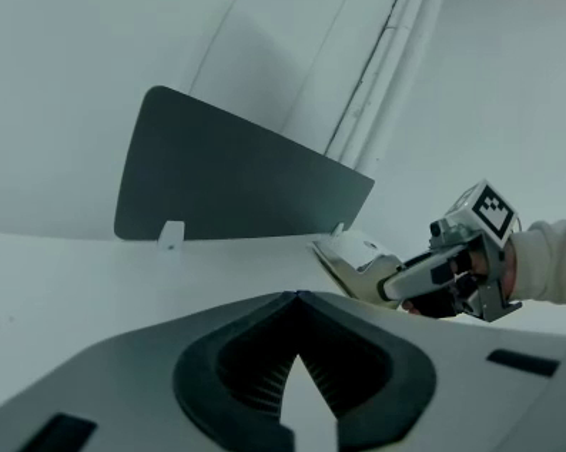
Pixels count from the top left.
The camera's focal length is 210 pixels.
- How far away from the viewer does the dark grey divider panel located at (230, 178) sit?
- 39.4 cm
- How far away from the viewer does the spot at pixel (156, 197) sit?
- 32.2 cm
- How far away from the viewer does the spot at pixel (247, 278) sit?
- 42.3 cm
- How far away from the viewer does the spot at pixel (358, 283) sit?
- 22.8 cm
- How far away from the viewer does the spot at pixel (156, 267) sit?
- 34.5 cm
- How far away from the viewer does the spot at pixel (225, 240) sit?
- 50.4 cm
- What is the distance between the camera and the spot at pixel (340, 207)?
- 74.5 cm
